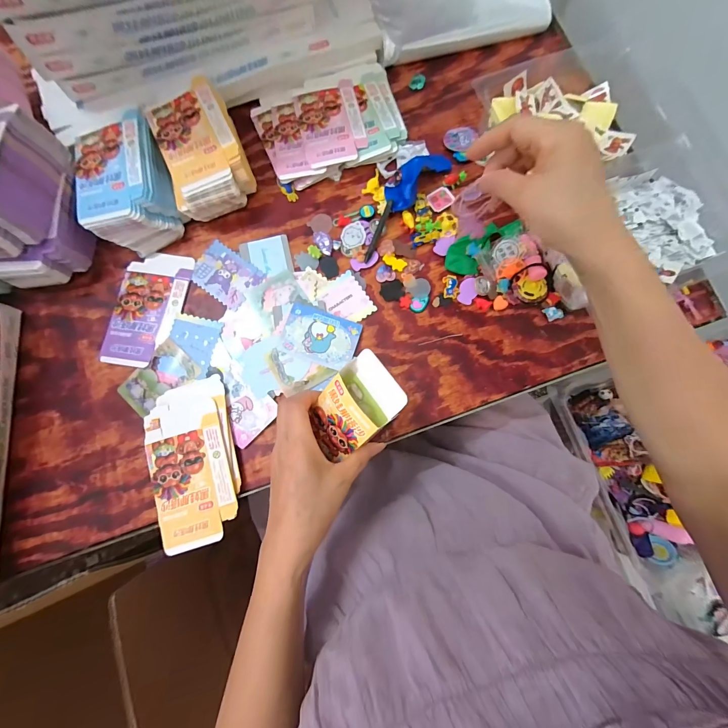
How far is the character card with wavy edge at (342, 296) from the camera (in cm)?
41.5
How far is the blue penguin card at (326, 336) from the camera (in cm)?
40.1
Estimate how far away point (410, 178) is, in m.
0.42
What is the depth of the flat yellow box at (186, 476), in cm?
37.3
